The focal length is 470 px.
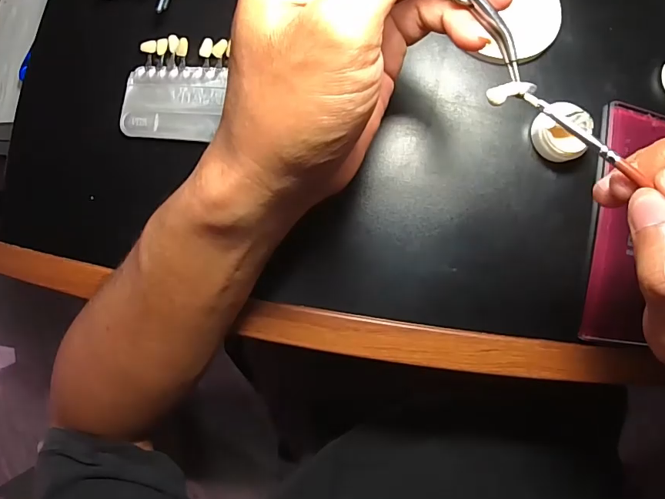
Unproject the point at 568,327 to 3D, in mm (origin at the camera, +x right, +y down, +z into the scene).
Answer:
(141, 48, 257)

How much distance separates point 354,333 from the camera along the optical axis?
0.889 feet

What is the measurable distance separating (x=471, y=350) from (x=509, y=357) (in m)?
0.025

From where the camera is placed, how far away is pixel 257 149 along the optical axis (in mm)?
154

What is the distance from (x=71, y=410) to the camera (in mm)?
247

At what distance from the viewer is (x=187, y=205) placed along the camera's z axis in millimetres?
176

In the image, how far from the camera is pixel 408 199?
269 millimetres

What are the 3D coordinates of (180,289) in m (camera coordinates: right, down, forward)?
(-0.067, 0.017, 0.199)

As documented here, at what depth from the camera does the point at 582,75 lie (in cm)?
25.0

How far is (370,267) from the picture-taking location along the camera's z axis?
0.272 metres

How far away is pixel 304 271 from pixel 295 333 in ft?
0.122

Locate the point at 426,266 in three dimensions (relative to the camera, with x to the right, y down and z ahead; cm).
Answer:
(5.4, 1.0, 26.8)

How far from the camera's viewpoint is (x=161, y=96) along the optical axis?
0.901 ft

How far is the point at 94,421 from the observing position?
24.6 centimetres
